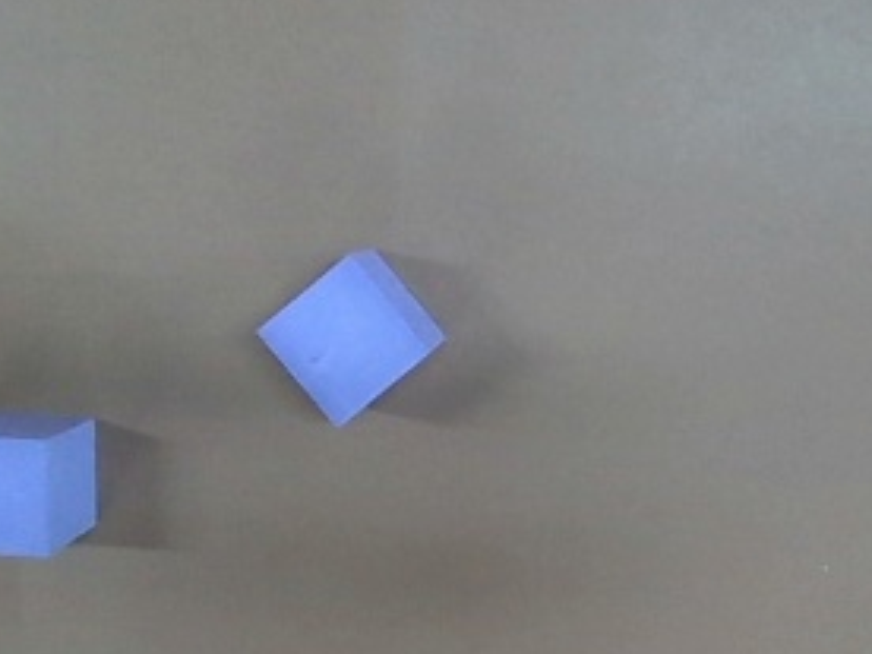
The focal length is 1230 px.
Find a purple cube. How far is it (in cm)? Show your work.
Location: (358, 330)
Endpoints: (299, 379), (405, 290)
Span in pixels = sqrt((405 - 299)**2 + (379 - 290)**2) = 138 px
True span ~ 6.6 cm
Distance = focal length * true span / span in pixels = 1230 * 6.6 / 138 = 58.8 cm
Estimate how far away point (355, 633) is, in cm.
67.4
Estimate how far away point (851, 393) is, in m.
0.644
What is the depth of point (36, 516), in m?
0.600
